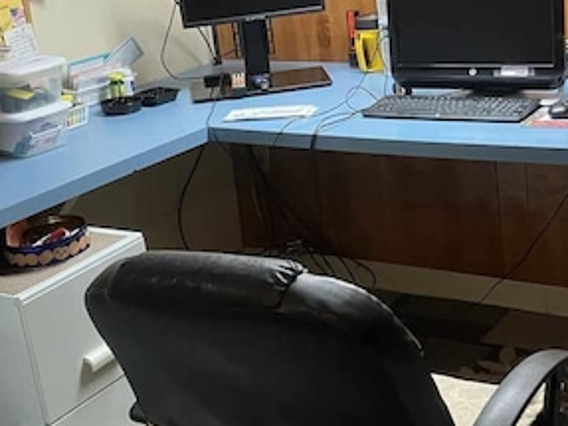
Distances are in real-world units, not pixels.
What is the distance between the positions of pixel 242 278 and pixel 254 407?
0.22 m

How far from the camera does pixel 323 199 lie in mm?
3859

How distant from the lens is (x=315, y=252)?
395 centimetres

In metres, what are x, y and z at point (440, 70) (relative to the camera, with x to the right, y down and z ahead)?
(0.44, -0.40, 2.93)

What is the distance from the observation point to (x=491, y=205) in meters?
3.45

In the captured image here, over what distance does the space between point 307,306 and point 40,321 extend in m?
1.09

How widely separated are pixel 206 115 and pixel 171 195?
81cm

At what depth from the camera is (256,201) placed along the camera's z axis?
4044 millimetres

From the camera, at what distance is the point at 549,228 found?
3.35 m

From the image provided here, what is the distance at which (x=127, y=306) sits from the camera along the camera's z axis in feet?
5.09

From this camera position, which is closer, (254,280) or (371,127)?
(254,280)

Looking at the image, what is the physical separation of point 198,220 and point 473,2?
1489 mm

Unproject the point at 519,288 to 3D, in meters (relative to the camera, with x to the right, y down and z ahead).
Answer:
(0.78, 0.25, 3.48)

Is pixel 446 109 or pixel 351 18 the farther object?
pixel 351 18

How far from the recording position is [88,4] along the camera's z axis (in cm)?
339

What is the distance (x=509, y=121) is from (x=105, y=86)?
134cm

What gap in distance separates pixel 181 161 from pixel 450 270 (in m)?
1.03

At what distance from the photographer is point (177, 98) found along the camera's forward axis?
330 centimetres

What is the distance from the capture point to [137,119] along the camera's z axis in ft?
10.1

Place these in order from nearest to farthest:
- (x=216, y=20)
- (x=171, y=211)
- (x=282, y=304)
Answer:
(x=282, y=304)
(x=216, y=20)
(x=171, y=211)

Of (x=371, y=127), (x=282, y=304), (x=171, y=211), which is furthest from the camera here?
(x=171, y=211)

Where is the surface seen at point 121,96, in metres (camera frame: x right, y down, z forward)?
(-0.49, -0.35, 3.22)
